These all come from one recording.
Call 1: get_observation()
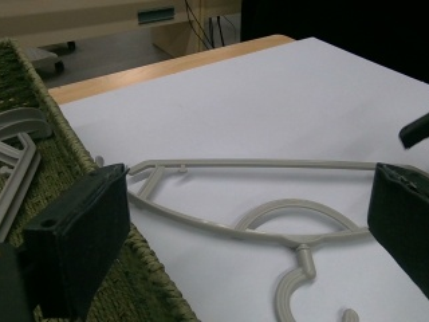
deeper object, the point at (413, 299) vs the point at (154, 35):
The point at (154, 35)
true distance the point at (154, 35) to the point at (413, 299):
224 cm
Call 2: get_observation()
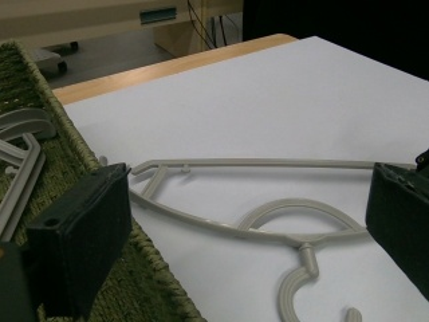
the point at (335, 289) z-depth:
24 cm
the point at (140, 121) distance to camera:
41 cm
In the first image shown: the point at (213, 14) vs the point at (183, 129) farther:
The point at (213, 14)
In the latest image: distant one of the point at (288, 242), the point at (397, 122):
The point at (397, 122)
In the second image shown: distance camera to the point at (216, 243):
27 cm
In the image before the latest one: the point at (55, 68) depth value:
178 cm
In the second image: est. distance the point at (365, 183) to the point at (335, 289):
15 cm
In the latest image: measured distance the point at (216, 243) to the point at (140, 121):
22 cm
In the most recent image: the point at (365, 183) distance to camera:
34 cm
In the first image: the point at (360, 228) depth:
28 cm
